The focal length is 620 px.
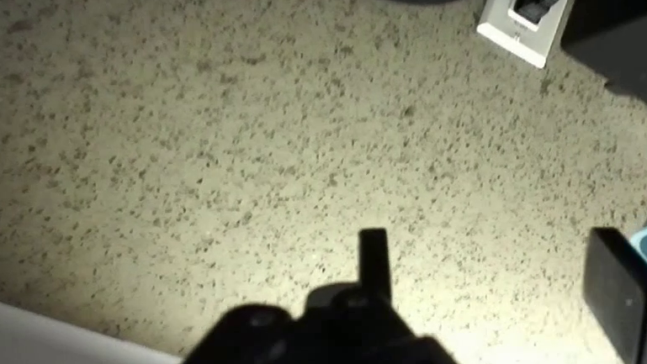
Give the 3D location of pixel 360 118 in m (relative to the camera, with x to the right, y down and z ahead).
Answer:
(0.029, -0.048, 0.470)

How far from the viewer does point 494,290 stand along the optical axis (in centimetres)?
49.9

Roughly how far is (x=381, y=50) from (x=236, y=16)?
11.0 cm

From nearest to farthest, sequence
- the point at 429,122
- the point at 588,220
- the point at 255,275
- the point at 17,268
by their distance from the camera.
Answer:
the point at 17,268, the point at 255,275, the point at 429,122, the point at 588,220

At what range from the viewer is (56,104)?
41.3cm

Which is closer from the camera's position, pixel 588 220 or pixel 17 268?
pixel 17 268

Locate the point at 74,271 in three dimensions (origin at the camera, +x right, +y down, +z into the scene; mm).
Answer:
(-160, 58, 412)

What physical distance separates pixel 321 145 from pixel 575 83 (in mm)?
238

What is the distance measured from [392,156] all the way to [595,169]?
196 mm

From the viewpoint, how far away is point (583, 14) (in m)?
0.44

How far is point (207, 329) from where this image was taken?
434mm

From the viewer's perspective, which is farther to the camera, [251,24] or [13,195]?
[251,24]

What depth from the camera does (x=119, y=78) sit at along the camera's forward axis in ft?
1.39

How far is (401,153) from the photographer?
0.48m

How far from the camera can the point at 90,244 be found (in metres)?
0.41

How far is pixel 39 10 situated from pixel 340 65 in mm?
200

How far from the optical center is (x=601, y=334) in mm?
528

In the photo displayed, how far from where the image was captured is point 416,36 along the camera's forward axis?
1.589ft

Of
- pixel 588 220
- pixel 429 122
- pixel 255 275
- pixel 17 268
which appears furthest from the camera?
pixel 588 220

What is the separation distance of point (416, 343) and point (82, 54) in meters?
0.38

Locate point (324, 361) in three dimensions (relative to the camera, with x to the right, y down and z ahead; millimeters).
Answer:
(0, 34, 115)

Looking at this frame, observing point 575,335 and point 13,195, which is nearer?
point 13,195

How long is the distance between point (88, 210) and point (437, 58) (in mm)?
280
